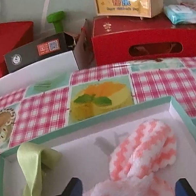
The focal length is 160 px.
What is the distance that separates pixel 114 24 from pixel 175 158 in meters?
0.41

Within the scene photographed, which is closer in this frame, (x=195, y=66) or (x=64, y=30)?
(x=195, y=66)

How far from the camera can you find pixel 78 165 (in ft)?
0.66

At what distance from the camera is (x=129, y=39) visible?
39.7 cm

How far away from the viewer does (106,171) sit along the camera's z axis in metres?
0.18

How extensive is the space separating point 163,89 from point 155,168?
0.15 metres

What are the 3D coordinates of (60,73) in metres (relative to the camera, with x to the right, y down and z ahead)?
(-0.099, -0.066, 0.412)

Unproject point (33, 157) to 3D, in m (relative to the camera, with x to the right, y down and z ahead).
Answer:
(-0.077, 0.063, 0.166)

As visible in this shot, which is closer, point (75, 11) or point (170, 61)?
point (170, 61)

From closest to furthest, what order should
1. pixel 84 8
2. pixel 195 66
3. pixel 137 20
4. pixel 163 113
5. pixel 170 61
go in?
pixel 163 113, pixel 195 66, pixel 170 61, pixel 137 20, pixel 84 8

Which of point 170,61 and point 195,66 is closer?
point 195,66

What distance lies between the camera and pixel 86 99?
11.38 inches

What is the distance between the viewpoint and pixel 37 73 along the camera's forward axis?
1.348 ft

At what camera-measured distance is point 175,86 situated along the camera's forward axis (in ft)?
0.87

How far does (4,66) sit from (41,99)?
8.19 inches

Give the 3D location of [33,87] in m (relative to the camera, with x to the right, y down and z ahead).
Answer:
(-0.157, -0.032, 0.368)

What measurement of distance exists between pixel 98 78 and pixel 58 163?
182mm

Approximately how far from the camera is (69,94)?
313mm

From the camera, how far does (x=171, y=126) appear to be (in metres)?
0.20

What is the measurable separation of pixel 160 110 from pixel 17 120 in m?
0.28

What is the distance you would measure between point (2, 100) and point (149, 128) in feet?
1.23

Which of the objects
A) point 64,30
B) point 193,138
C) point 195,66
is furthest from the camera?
point 64,30

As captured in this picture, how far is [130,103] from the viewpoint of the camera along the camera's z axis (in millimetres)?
258
